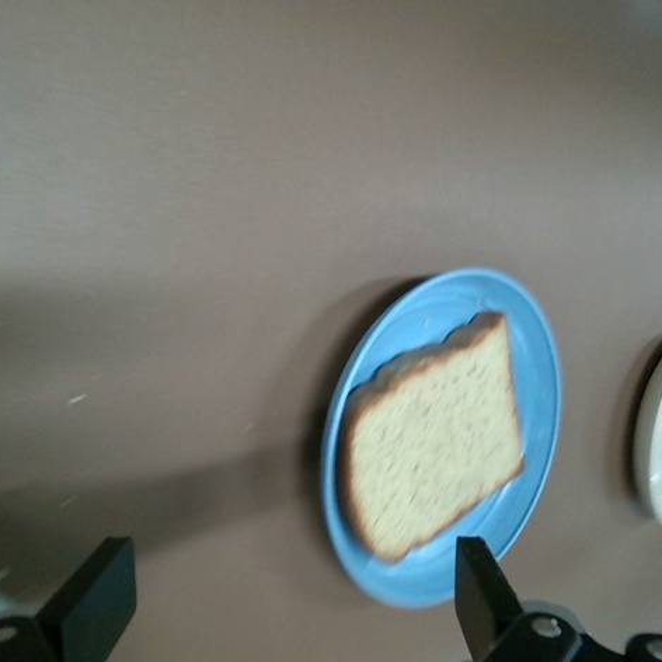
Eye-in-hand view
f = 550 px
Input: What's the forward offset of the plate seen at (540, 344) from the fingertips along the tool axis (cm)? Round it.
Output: 21 centimetres
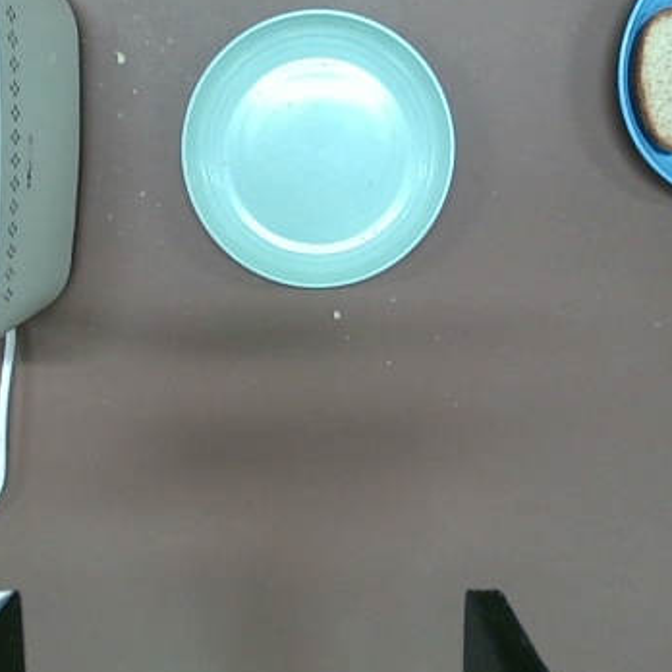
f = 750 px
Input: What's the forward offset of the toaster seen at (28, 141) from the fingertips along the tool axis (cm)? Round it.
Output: 29 centimetres
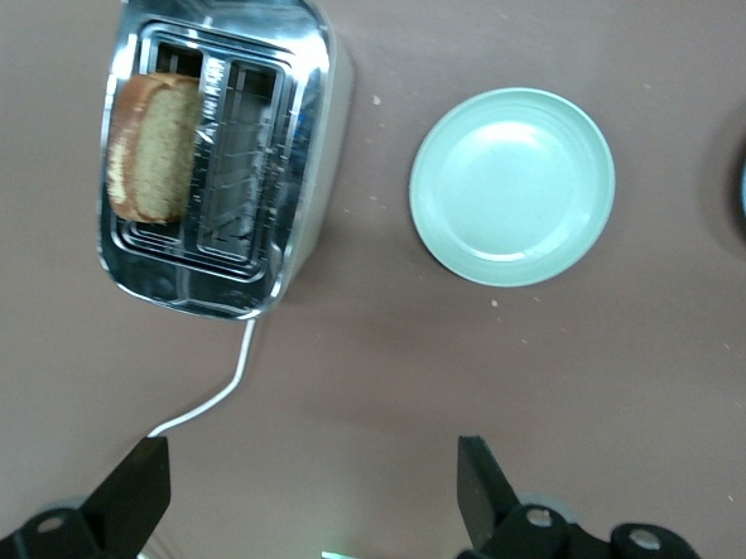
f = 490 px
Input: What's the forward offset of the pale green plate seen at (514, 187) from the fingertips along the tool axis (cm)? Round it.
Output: 35 centimetres
